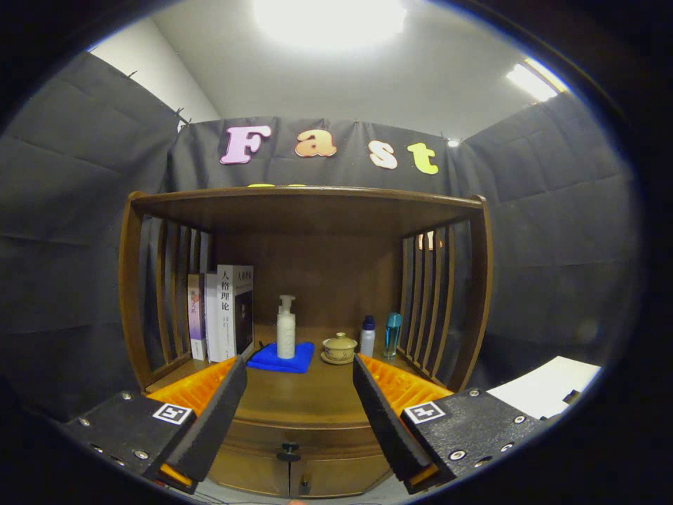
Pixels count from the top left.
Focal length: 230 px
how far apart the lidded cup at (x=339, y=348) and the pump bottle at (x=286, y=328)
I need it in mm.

Around 131 millimeters, point to point.

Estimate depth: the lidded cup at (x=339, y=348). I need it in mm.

Looks like 473 millimeters.

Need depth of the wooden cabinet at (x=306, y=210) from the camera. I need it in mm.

I'd estimate 343 millimeters.

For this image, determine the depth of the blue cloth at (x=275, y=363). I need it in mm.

It's 435 millimeters away.

